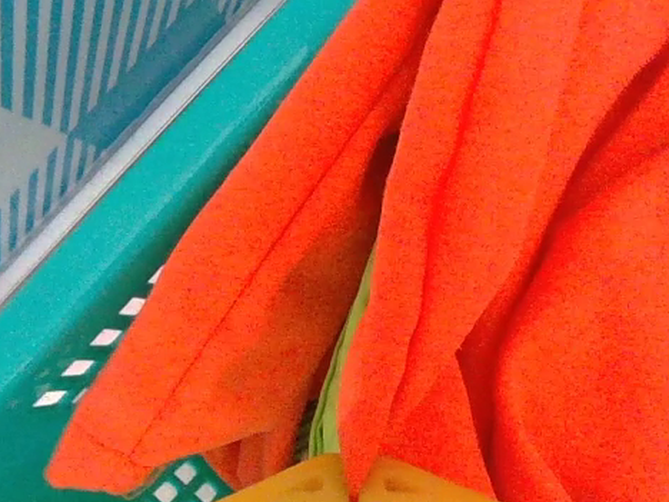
camera depth of the spot at column 246, row 96:
12.0 centimeters
the spot at column 175, row 382 compared to the spot at column 75, row 496, nearer:
The spot at column 175, row 382
depth diff the spot at column 293, row 318 - the spot at column 373, row 47:
2.3 centimeters
camera range to the spot at column 246, row 240:
10.9 centimeters
depth reading for the spot at column 668, row 83:
11.0 centimeters
point-to-point distance the spot at column 75, row 496–the spot at column 175, row 382:
7.3 centimeters
Euclidean the spot at column 373, row 47–the spot at column 246, row 96:
3.2 centimeters
